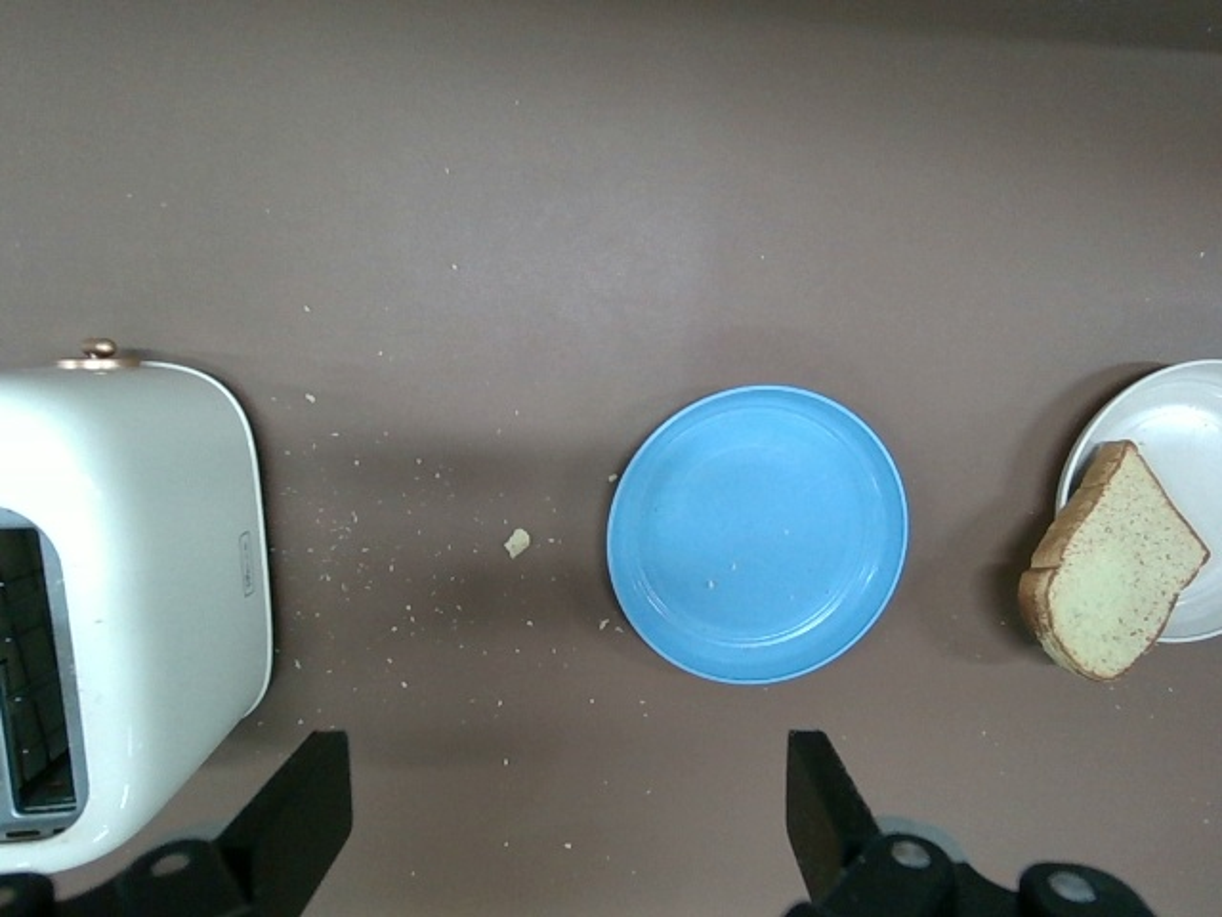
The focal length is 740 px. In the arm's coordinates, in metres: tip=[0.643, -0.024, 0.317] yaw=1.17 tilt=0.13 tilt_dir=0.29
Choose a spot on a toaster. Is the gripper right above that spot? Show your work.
Toaster: pixel (134, 543)
Going straight down, the gripper lands at: (561, 472)
Offset right in the picture ≈ -0.187 m
Offset up in the picture ≈ 0.005 m, ignoring height (the point only appears below the landing spot because of the viewpoint)
Picture right, in the arm's axes = (cos(yaw), sin(yaw)) = (cos(1.17), sin(1.17)) = (0.390, 0.921)
Picture up, in the arm's axes = (-sin(yaw), cos(yaw)) = (-0.921, 0.390)
Move = offset right × picture right + offset up × picture up = -0.187 × (0.390, 0.921) + 0.005 × (-0.921, 0.390) = (-0.078, -0.170) m
Goal = tip + move = (0.643, -0.024) + (-0.078, -0.170) = (0.565, -0.194) m
Length of the move = √((-0.078)² + (-0.170)²) = 0.187 m
Lined up (within 0.02 m)? 0.187 ≥ 0.02, so no
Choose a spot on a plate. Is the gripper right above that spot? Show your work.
Plate: pixel (757, 526)
Going straight down, the gripper lands at: (561, 472)
Offset right in the picture ≈ 0.127 m
Offset up in the picture ≈ -0.039 m
Picture right, in the arm's axes = (cos(yaw), sin(yaw)) = (cos(1.17), sin(1.17)) = (0.390, 0.921)
Picture up, in the arm's axes = (-sin(yaw), cos(yaw)) = (-0.921, 0.390)
Move = offset right × picture right + offset up × picture up = 0.127 × (0.390, 0.921) + (-0.039) × (-0.921, 0.390) = (0.085, 0.102) m
Goal = tip + move = (0.643, -0.024) + (0.085, 0.102) = (0.728, 0.078) m
Length of the move = √(0.085² + 0.102²) = 0.133 m
Lined up (within 0.02 m)? 0.133 ≥ 0.02, so no
